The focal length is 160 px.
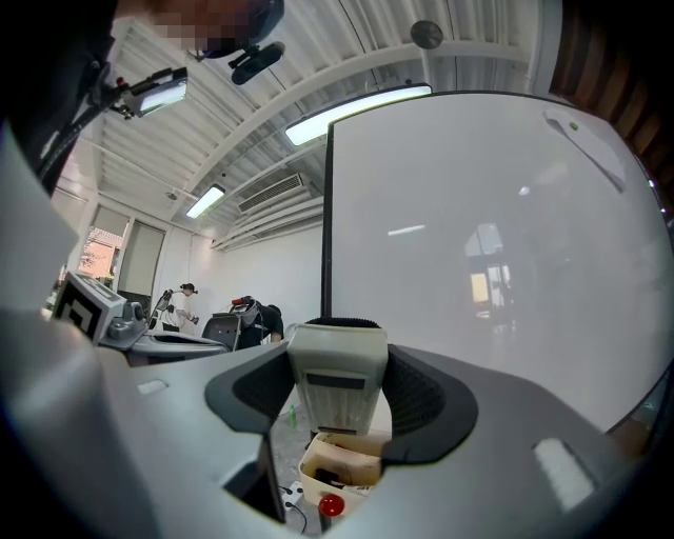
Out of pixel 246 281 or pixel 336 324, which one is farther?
pixel 246 281

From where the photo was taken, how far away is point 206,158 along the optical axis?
1.349 m

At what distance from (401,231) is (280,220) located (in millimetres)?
2377

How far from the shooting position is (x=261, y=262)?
2727 mm

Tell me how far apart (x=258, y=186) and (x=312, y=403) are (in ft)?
8.488

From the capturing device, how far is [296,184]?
70.59 inches

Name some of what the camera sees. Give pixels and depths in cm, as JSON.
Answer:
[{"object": "eraser", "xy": [335, 362], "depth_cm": 7.4}]

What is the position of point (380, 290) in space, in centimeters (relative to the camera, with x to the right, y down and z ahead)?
(6.2, 3.5, 23.4)

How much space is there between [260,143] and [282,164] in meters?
0.356

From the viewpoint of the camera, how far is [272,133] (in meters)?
1.293

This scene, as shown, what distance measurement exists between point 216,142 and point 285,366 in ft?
7.640

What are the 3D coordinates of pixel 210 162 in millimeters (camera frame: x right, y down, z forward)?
(-1508, -1216, 1358)

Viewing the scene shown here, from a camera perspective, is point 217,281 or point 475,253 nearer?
point 475,253

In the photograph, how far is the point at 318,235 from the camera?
2343 mm

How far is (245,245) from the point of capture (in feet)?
9.995

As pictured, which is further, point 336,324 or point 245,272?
point 245,272

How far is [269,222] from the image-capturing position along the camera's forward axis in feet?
7.900

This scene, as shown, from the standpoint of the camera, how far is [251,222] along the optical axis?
8.161 ft
